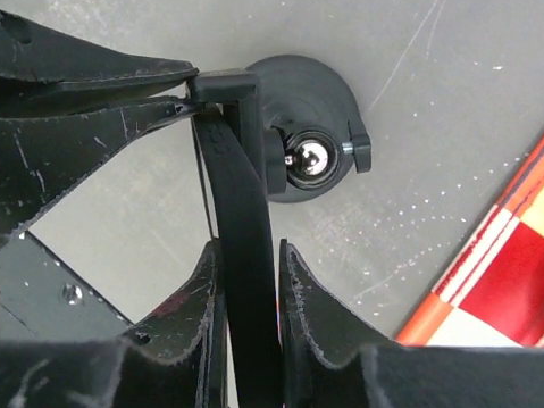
What's the range from the camera to the surface at column 210, row 6 in mm?
=> 340 millimeters
Give the 3D distance separating the surface at column 310, row 71 and the surface at column 274, row 232. Measure in mm.
=> 136 millimeters
How much more depth does the surface at column 92, row 34 have than the surface at column 58, row 134 in mm?
=> 247 millimeters
